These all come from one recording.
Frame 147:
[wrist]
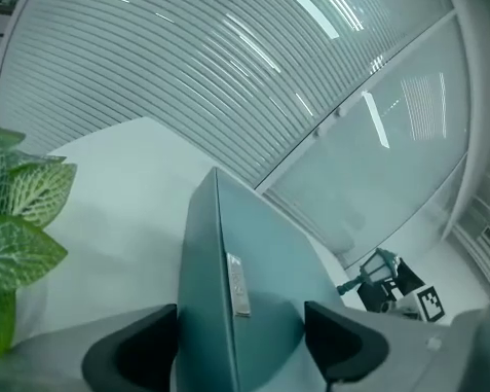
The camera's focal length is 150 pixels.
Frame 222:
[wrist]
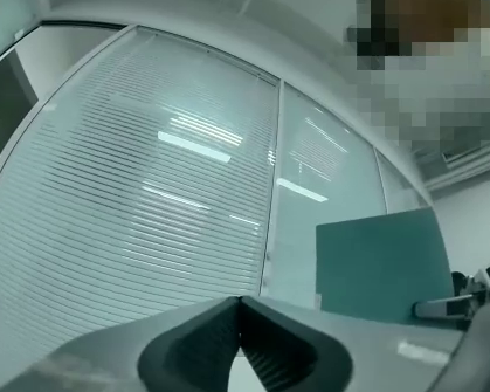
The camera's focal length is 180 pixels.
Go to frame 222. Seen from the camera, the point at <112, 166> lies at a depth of 497 mm.
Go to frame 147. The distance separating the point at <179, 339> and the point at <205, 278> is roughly 39 mm.
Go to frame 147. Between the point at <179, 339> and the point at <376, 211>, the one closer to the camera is the point at <179, 339>.
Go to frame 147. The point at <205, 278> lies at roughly 74 mm from the camera.
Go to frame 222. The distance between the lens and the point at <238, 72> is 932 mm.
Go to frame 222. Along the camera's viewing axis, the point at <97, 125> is 507 mm out.
